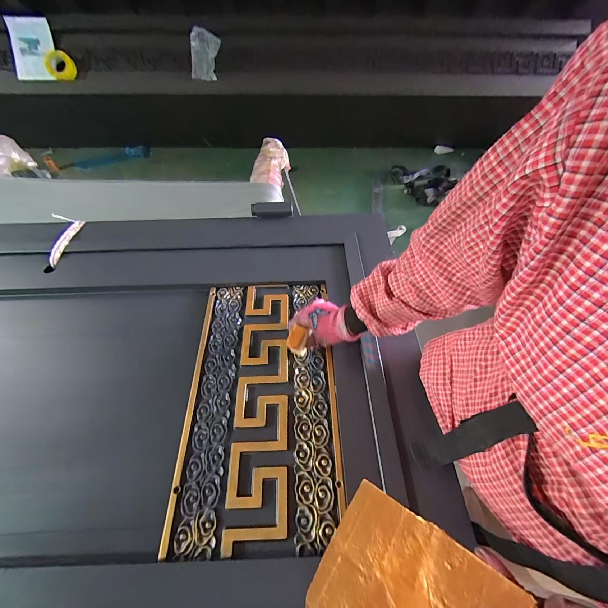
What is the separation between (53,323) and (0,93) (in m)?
1.75

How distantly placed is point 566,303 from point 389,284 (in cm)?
24.3

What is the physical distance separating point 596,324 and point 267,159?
1.03 m

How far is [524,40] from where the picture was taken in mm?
1555

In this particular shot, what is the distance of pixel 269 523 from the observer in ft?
1.37

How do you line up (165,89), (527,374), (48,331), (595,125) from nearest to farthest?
(595,125), (527,374), (48,331), (165,89)

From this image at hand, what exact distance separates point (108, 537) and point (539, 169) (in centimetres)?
66.0

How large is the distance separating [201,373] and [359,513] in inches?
14.27

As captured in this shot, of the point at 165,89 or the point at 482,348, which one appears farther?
the point at 165,89

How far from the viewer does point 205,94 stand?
1537mm

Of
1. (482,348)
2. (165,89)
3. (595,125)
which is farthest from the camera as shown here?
(165,89)

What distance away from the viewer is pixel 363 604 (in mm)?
272

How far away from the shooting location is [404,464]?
48.7 cm

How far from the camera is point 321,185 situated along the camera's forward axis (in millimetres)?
1900

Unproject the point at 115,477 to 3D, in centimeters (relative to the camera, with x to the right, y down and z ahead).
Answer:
(-31.2, 28.7, 47.0)

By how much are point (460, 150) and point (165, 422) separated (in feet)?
8.44

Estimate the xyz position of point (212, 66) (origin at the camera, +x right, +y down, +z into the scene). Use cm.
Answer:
(-48.0, -124.1, 148.8)

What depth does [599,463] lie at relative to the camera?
19.0 centimetres

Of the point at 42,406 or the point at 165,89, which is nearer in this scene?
the point at 42,406

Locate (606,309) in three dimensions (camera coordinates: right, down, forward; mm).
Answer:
(185, 3, 174)

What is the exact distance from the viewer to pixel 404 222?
6.036ft

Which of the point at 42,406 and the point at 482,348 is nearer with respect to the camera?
the point at 482,348

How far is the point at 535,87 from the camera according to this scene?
1.60 meters
